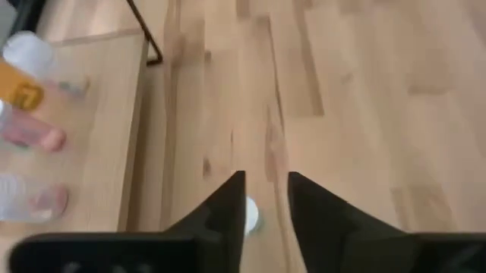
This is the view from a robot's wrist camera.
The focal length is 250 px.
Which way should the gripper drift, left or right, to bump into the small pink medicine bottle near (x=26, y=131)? Left.
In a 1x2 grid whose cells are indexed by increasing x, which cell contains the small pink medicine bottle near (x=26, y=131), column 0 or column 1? Column 0.
